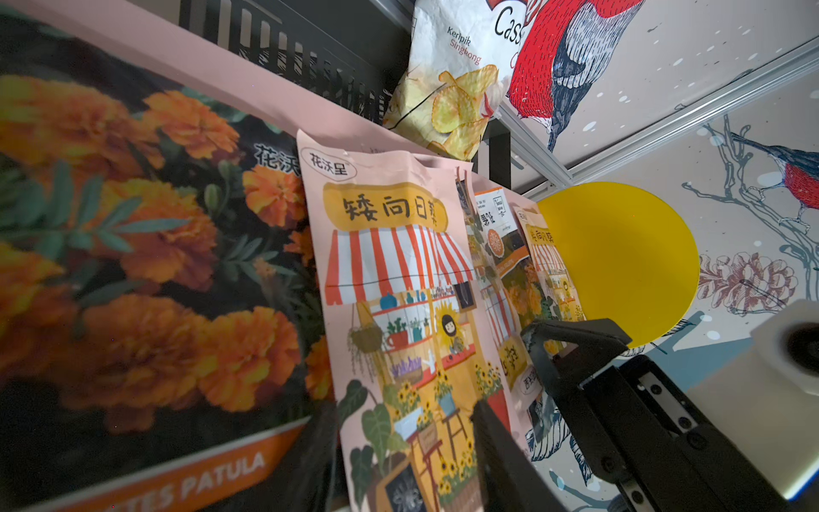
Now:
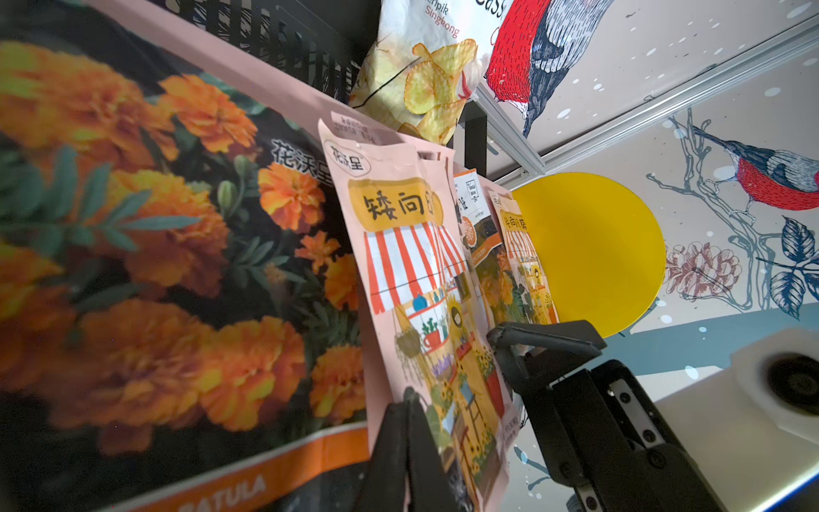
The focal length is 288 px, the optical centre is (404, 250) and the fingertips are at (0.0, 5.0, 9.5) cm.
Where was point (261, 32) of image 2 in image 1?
[310, 70]
